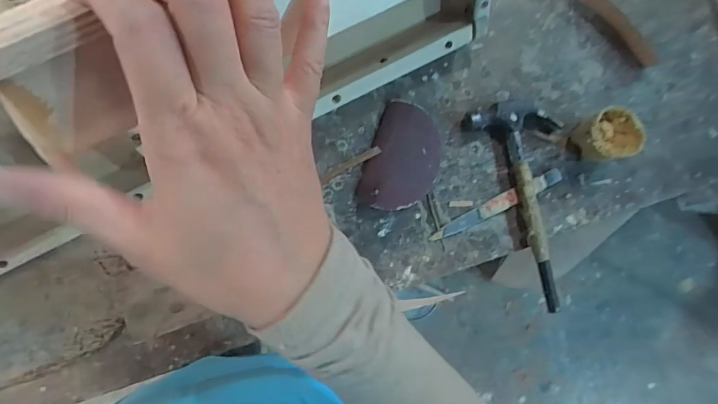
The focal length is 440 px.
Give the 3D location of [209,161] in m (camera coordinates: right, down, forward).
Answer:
(-0.053, -0.014, 0.156)

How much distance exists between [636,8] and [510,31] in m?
0.166

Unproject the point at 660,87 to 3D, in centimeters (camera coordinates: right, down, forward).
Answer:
(37.7, -14.3, 54.8)

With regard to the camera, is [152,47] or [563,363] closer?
[152,47]

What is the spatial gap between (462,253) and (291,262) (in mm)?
357

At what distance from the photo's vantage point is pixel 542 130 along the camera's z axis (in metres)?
0.518

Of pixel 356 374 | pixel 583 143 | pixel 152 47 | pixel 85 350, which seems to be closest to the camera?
pixel 152 47

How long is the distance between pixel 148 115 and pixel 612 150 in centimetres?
49.3

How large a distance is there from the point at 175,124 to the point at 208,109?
12 mm

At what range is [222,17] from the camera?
0.495 ft

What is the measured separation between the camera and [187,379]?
13.99 inches

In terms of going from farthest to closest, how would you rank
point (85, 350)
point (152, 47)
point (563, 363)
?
point (563, 363)
point (85, 350)
point (152, 47)

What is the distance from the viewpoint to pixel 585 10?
1.728 feet

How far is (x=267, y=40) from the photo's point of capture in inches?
6.33

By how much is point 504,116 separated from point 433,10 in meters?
0.141

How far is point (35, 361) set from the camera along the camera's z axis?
0.435m

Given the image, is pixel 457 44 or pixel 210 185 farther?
pixel 457 44

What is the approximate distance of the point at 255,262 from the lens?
16.8cm

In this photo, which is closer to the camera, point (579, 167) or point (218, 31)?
point (218, 31)

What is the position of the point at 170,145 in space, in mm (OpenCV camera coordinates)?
(-66, -20, 153)

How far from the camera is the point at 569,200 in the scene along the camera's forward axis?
0.522 metres

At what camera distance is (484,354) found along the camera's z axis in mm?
1419

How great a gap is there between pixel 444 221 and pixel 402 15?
229 millimetres
